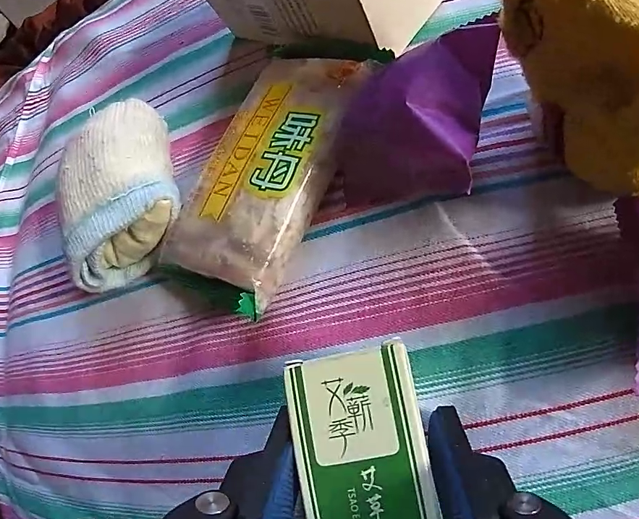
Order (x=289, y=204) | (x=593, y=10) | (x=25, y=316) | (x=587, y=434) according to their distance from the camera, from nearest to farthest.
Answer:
(x=593, y=10)
(x=587, y=434)
(x=289, y=204)
(x=25, y=316)

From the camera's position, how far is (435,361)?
0.124 metres

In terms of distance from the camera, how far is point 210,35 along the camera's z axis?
0.732 ft

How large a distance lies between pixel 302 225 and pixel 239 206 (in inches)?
0.89

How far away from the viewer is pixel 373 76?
138 millimetres

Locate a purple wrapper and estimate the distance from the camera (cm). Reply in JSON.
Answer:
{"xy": [420, 121], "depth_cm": 11.1}

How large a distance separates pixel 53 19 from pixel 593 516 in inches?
22.81

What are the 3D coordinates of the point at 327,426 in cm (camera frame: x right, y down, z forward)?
(0.1, 3.8, 9.6)

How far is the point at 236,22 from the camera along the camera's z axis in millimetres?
196

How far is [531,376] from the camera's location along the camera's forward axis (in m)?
0.112

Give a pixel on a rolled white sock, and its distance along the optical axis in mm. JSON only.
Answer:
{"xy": [116, 201], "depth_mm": 151}

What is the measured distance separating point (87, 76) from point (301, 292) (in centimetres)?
24.7

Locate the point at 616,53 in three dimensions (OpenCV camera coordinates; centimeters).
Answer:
(6.7, -5.1, 7.9)

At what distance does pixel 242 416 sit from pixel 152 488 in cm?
5.2

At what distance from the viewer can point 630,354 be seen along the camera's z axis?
101 mm

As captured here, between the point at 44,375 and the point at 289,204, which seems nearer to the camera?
the point at 289,204

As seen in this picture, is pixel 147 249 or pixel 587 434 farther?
pixel 147 249

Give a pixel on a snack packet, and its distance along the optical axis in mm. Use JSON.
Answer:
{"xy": [260, 179], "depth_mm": 147}

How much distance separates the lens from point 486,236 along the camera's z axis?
5.14 inches

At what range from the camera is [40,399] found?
187mm

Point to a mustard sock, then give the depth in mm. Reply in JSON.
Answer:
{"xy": [615, 78], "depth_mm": 83}
